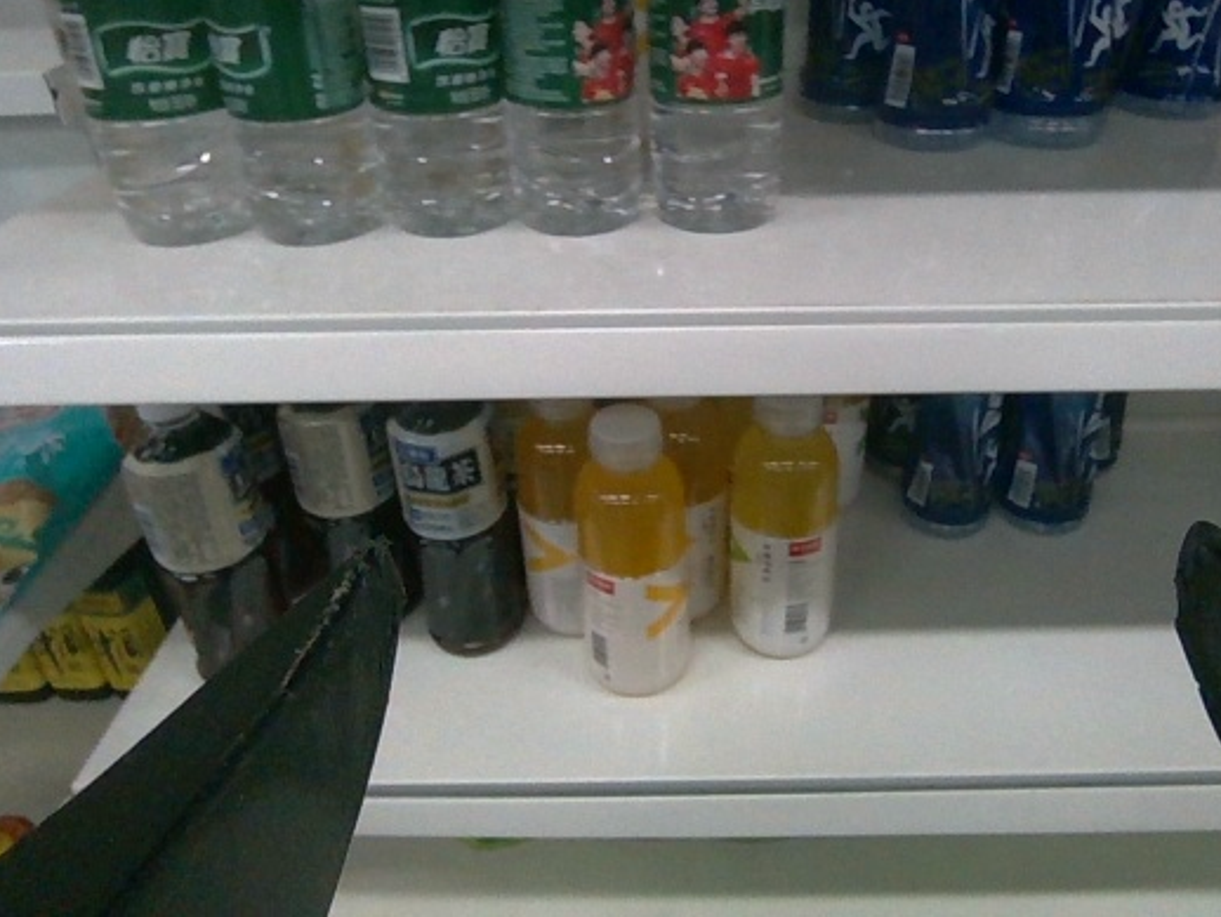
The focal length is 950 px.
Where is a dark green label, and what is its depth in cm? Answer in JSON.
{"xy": [715, 22], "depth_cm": 40.5}
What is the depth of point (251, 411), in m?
0.574
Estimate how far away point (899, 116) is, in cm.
56.9
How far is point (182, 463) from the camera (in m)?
0.519
